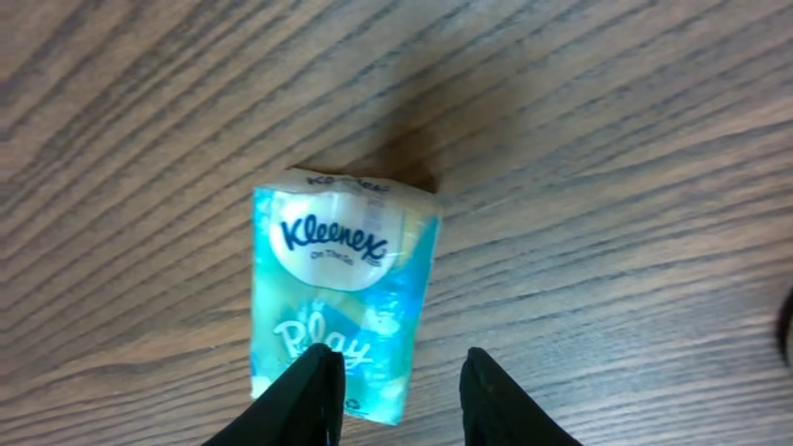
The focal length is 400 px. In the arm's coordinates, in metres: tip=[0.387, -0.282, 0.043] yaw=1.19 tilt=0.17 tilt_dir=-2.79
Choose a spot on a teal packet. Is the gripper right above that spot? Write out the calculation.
Teal packet: pixel (345, 228)
Spot straight below the gripper: (402, 319)
Offset right in the image ≈ -0.016 m
Offset up in the image ≈ 0.027 m
Image right, in the arm's axes = (cos(yaw), sin(yaw)) = (cos(1.19), sin(1.19)) = (0.372, 0.928)
Image up, in the arm's axes = (-sin(yaw), cos(yaw)) = (-0.928, 0.372)
Move = offset right * image right + offset up * image up = -0.016 * (0.372, 0.928) + 0.027 * (-0.928, 0.372) = (-0.031, -0.005) m
Goal = tip + move = (0.387, -0.282) + (-0.031, -0.005) = (0.356, -0.287) m
Distance to move = sqrt((-0.031)^2 + (-0.005)^2) = 0.031 m
Lined up (within 0.02 m)? 0.031 >= 0.02, so no
